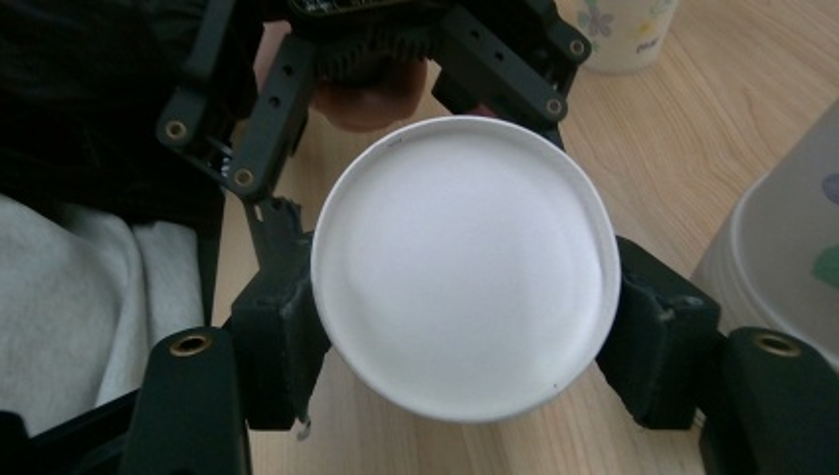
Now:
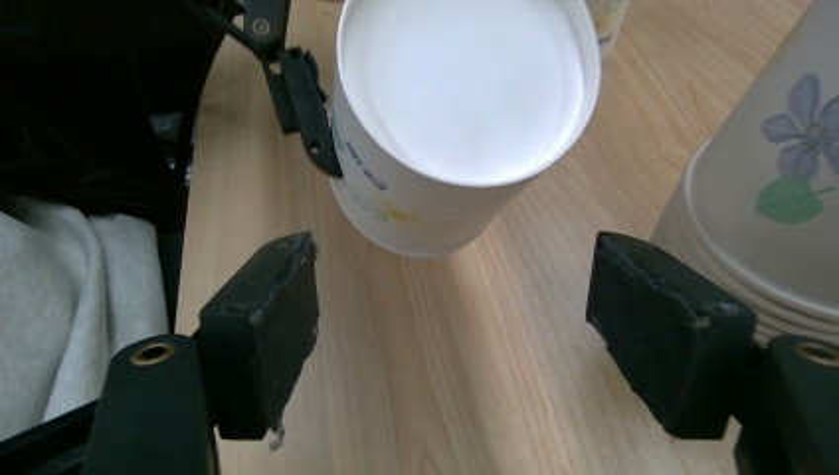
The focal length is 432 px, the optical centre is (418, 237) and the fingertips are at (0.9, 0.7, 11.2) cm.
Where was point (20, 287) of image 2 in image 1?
[66, 298]
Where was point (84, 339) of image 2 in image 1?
[125, 351]
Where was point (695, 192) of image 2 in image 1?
[743, 239]
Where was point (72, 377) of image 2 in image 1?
[114, 389]
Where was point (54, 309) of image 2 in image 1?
[97, 319]
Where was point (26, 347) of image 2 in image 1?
[72, 357]
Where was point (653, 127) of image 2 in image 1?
[702, 139]
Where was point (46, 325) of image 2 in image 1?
[90, 335]
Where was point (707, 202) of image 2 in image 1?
[754, 255]
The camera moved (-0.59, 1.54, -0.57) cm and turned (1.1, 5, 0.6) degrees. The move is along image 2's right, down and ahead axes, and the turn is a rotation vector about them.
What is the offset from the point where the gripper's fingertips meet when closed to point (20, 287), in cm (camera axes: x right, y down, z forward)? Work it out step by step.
Match in image 1: (66, 298)
Lens distortion: small
With the camera's turn undone = (66, 298) rotated by (-1.1, -5, -0.6) degrees = (-2, 316)
Disparity in y = 316 - 287 = 29 px
Pixels from centre = 316 - 237 = 79 px
Depth = (focal length · move down - pixels from centre · move ahead) / disparity = (432 · 1.54 - 79 · (-0.57)) / 29 = (665.28 - (-45.03)) / 29 = 710.31 / 29 = 24.5 cm
Right of the camera ≈ -22.8 cm
Down from the camera ≈ 2.9 cm
From the fingertips = (right, down, depth) - fingertips = (-22.8, 2.9, 24.5) - (0.9, 0.7, 11.2) = (-23.7, 2.2, 13.3) cm
Between the fingers? no
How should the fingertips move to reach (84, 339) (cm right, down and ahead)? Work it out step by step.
Match in image 1: (125, 351)
Lens distortion: small
With the camera's turn undone = (125, 351) rotated by (-1.1, -5, -0.6) degrees = (66, 371)
Disparity in y = 371 - 339 = 32 px
Pixels from centre = 371 - 237 = 134 px
Depth = (focal length · move down - pixels from centre · move ahead) / disparity = (432 · 1.54 - 134 · (-0.57)) / 32 = (665.28 - (-76.38)) / 32 = 741.66 / 32 = 23.2 cm
Right of the camera ≈ -18.2 cm
Down from the camera ≈ 5.6 cm
From the fingertips = (right, down, depth) - fingertips = (-18.2, 5.6, 23.2) - (0.9, 0.7, 11.2) = (-19.1, 4.9, 12.0) cm
Between the fingers? no
